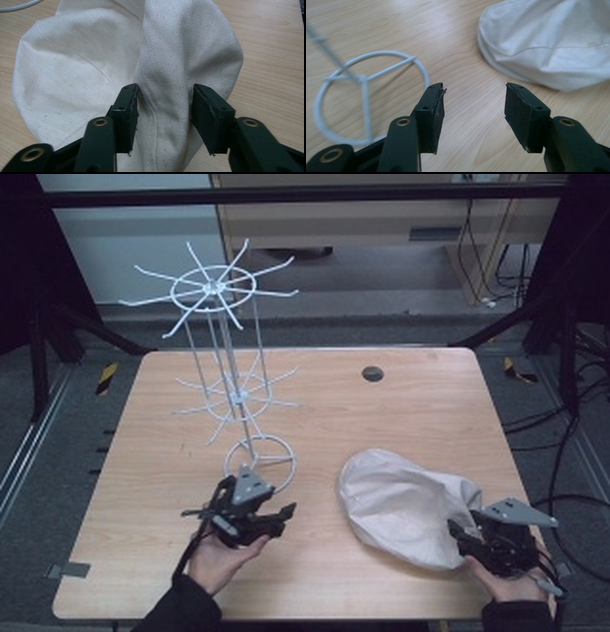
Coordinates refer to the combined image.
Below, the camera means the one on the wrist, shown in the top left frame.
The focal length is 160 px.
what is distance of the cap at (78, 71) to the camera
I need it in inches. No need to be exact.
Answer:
Looking through the camera, the cap at (78, 71) is about 6in away.
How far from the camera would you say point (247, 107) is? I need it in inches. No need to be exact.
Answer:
From where the picture was taken, point (247, 107) is about 7in away.
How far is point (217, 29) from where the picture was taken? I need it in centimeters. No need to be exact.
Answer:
Along the camera's viewing axis, point (217, 29) is 10cm out.
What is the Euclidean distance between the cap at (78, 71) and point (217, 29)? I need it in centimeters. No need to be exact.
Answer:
Straight-line distance, the cap at (78, 71) to point (217, 29): 14cm.
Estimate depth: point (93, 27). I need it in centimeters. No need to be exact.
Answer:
The camera is separated from point (93, 27) by 15cm.
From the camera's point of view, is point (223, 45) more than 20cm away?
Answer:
no
